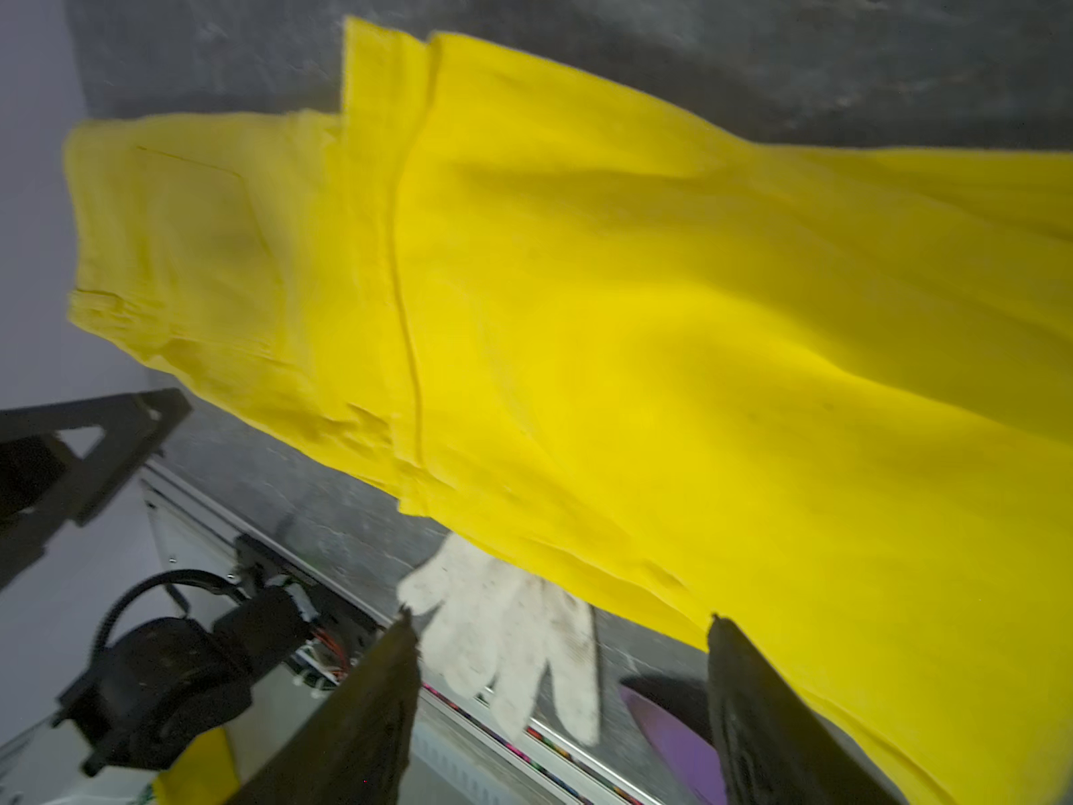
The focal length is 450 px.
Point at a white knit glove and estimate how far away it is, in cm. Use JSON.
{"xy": [507, 624], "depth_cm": 27.6}
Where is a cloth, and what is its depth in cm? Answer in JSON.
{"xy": [807, 392], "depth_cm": 14.7}
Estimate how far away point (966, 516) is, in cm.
13.7
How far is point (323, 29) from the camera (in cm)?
23.1
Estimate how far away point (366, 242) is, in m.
0.213
